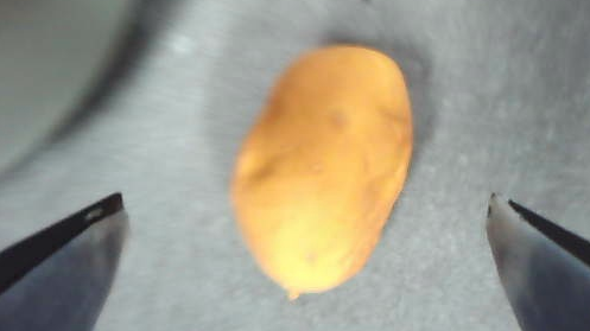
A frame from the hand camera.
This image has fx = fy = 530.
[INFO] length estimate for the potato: 9 centimeters.
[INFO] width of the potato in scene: 6 centimeters.
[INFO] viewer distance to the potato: 18 centimeters.
